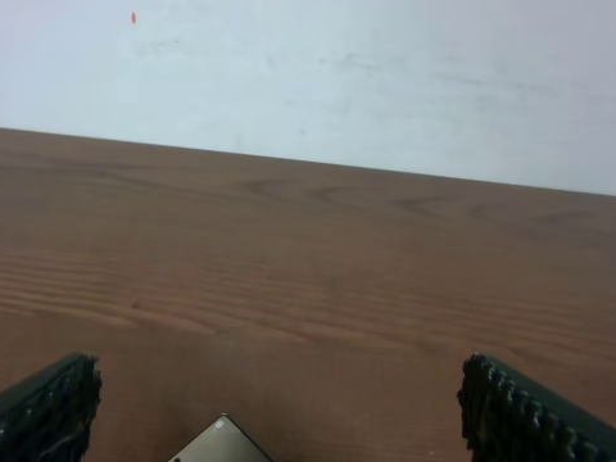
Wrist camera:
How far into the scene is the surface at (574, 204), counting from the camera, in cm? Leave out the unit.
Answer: 62.8
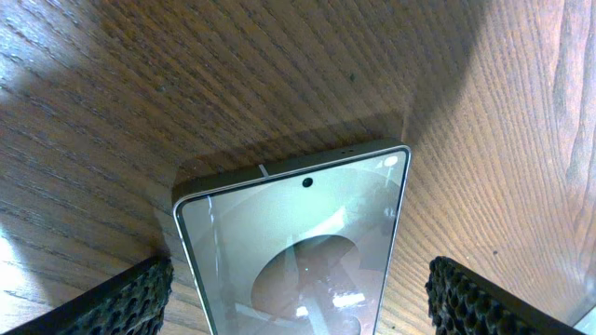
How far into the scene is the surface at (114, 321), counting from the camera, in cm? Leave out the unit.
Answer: 7.0
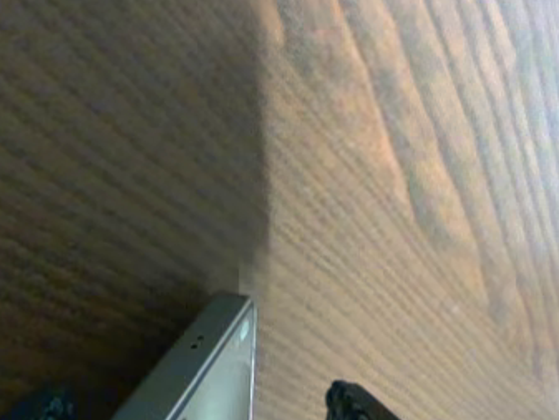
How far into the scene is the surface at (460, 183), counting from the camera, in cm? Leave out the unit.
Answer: 18.8
